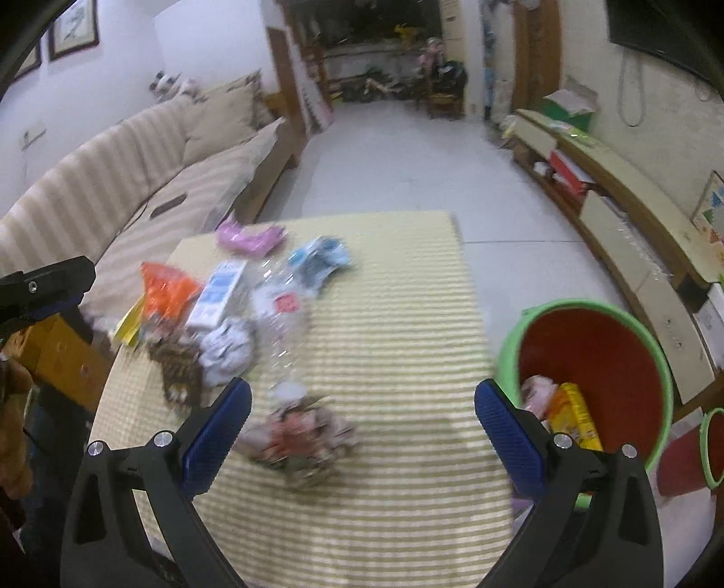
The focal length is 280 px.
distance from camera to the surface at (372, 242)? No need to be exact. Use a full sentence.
Along the camera's viewing axis, the surface at (372, 242) is 40cm out.
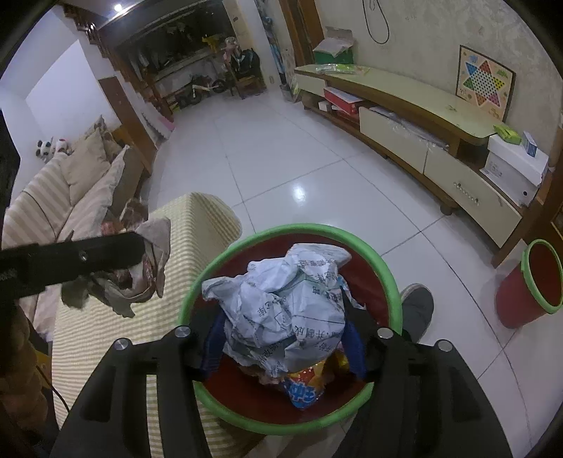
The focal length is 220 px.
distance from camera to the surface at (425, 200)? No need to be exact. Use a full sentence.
Along the camera's viewing axis, the surface at (425, 200) is 80cm out.
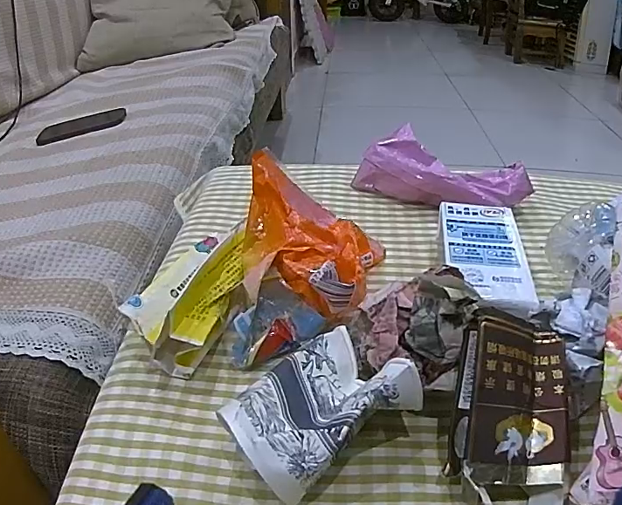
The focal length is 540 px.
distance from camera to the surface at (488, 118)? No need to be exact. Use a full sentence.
Along the camera's viewing axis, the surface at (488, 118) is 197cm out.
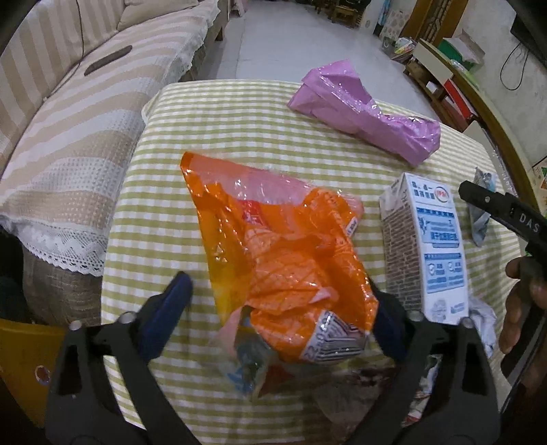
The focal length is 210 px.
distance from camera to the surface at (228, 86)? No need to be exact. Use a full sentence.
Along the camera's viewing axis, the surface at (228, 86) is 18cm out.
